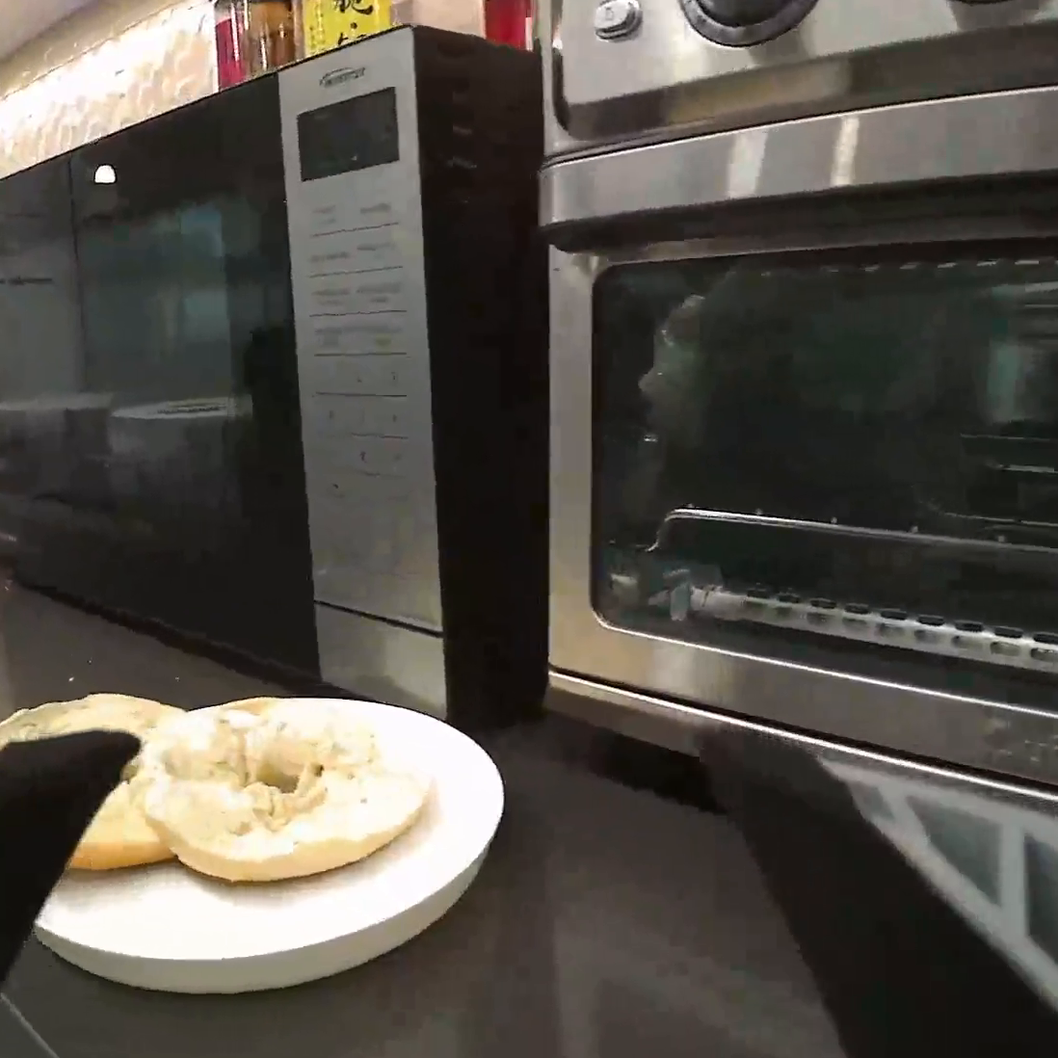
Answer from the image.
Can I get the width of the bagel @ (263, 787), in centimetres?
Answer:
I'd put it at 9.0 centimetres.
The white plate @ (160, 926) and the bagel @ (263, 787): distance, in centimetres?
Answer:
About 6.1 centimetres, straight-line.
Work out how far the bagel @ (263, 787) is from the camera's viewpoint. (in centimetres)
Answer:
Maybe 33.0 centimetres.
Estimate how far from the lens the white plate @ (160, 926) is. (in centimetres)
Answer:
Roughly 28.5 centimetres.
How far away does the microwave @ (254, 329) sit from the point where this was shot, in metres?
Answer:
About 0.455 metres from the camera.
